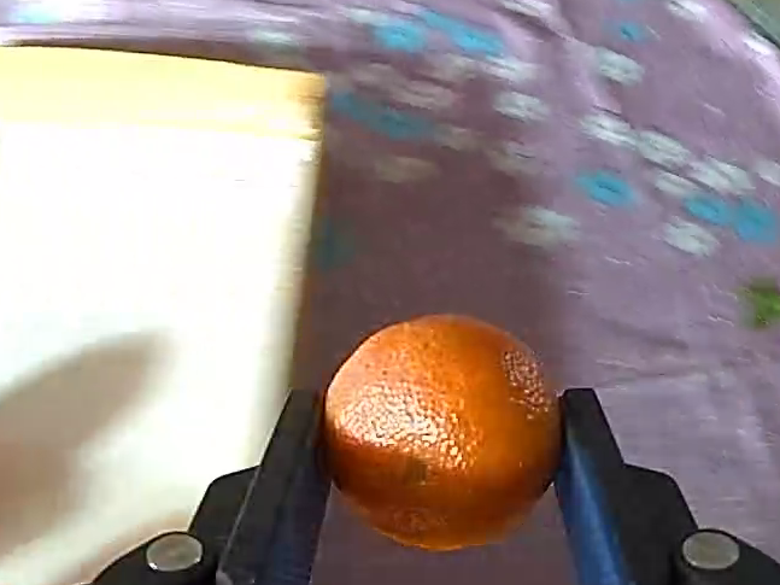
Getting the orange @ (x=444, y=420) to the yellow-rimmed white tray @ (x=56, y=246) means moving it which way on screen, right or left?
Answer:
left
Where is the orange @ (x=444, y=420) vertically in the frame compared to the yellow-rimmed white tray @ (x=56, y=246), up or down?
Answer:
down
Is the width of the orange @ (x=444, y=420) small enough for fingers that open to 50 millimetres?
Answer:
Yes
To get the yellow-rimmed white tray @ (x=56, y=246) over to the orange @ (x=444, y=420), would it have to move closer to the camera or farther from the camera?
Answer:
closer
